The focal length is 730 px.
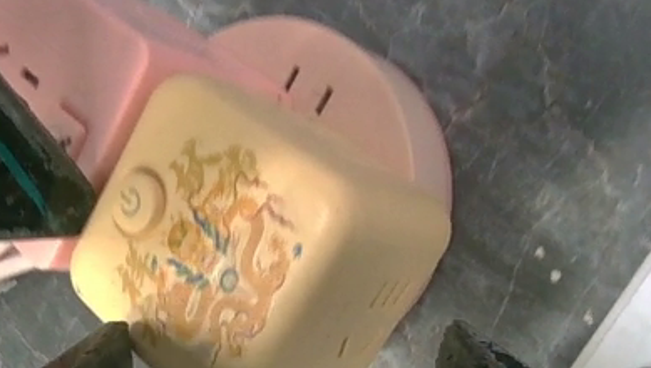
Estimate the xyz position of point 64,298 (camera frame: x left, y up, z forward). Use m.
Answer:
(0.104, -0.046, 0.281)

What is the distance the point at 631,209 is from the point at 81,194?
13.3 cm

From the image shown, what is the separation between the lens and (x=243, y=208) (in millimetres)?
136

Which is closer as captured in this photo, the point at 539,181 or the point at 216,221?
the point at 216,221

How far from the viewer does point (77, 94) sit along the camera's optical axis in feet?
0.53

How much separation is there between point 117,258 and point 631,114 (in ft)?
0.43

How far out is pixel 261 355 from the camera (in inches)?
5.31

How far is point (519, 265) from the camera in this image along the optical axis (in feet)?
0.65

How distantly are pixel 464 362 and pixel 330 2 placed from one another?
14.4cm

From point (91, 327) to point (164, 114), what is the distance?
155 mm

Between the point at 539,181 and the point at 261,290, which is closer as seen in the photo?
the point at 261,290

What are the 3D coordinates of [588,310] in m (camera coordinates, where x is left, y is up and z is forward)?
(-0.068, -0.033, 0.188)

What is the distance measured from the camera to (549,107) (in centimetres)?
19.8

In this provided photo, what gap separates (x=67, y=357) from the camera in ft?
0.38

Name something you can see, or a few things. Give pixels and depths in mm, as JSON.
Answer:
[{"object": "beige cube", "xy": [258, 251], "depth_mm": 134}]

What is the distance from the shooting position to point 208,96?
14.4 cm

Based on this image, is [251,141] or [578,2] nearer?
[251,141]

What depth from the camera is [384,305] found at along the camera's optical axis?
16.5 centimetres
